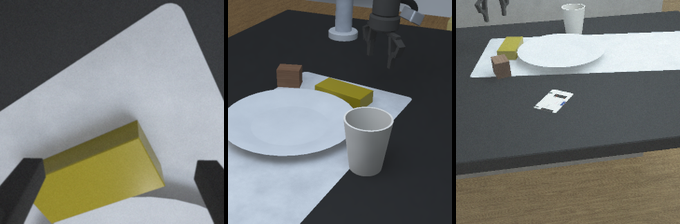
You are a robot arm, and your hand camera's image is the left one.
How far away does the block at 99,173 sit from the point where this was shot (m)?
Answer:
approx. 0.169 meters
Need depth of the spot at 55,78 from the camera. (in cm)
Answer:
approx. 16.7 centimeters
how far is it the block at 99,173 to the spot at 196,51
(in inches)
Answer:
approx. 4.7 inches
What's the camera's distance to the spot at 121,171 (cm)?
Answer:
approx. 16.6 centimeters
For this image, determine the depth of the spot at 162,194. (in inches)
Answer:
approx. 8.3 inches
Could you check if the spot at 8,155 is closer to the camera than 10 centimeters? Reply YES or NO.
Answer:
NO
